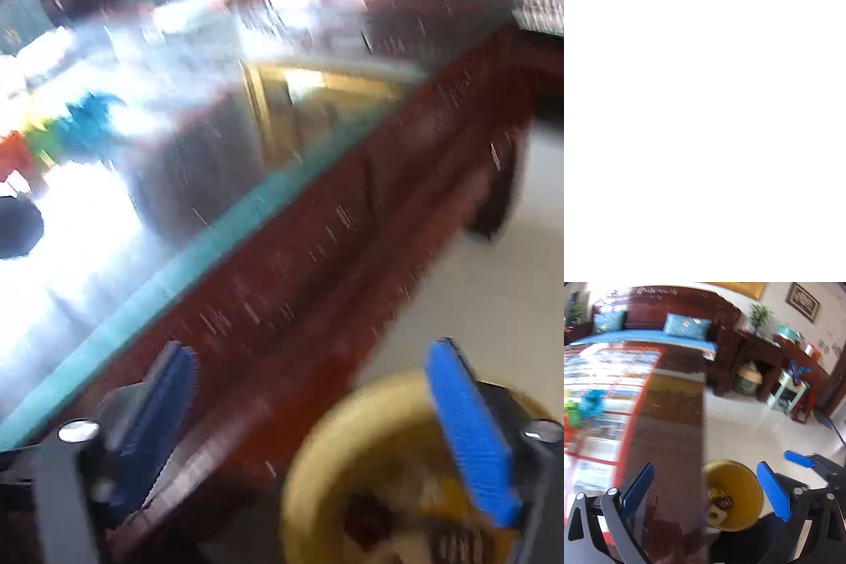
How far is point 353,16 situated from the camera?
474 mm

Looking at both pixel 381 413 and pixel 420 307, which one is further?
pixel 420 307

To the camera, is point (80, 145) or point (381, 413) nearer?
point (80, 145)

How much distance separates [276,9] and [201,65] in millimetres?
239

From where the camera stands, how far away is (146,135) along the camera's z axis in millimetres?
338

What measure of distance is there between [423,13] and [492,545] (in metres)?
0.688

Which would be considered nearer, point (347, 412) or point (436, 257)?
point (347, 412)

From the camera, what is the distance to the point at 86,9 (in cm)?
168.3

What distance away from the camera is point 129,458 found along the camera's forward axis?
0.246 ft

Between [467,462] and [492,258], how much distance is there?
82.8cm

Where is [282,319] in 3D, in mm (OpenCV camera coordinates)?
(0, 31, 348)

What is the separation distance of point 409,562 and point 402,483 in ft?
0.372

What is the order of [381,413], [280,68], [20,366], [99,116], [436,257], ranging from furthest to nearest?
[436,257] > [381,413] > [280,68] > [99,116] > [20,366]

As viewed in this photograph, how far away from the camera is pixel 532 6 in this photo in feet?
2.487

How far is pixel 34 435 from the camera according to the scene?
171mm

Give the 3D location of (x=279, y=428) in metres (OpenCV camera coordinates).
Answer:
(-0.003, 0.127, 0.359)

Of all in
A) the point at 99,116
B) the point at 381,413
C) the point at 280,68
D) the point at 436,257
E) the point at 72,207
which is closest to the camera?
the point at 72,207

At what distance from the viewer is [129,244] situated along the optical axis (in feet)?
0.794

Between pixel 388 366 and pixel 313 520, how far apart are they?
374 mm

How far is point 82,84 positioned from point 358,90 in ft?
1.355

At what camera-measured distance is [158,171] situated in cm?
29.2

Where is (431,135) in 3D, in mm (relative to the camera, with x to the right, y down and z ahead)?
(164, -160, 432)

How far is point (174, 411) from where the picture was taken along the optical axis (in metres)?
0.100
